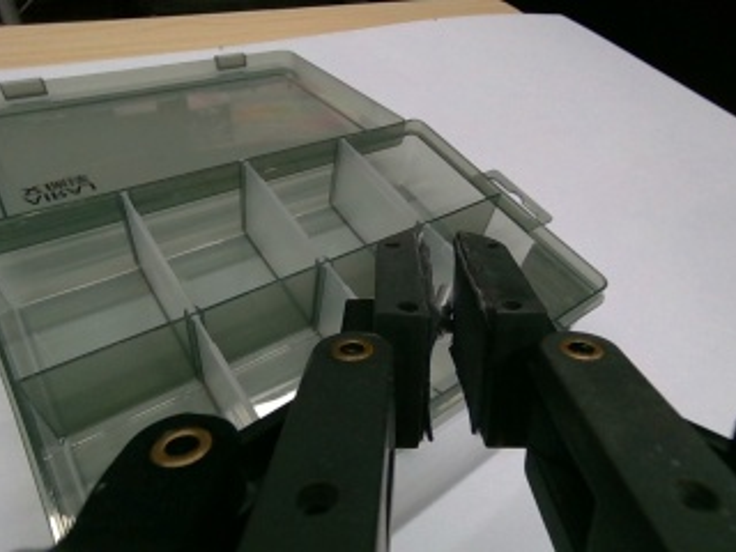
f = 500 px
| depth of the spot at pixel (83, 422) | 16.7 cm. |
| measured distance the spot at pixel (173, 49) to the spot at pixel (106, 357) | 29.2 cm. |
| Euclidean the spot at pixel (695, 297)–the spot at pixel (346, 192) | 20.0 cm. |
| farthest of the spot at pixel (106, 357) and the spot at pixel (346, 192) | The spot at pixel (346, 192). |
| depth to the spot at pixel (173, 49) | 36.6 cm. |
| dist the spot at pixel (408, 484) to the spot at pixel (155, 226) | 15.3 cm. |
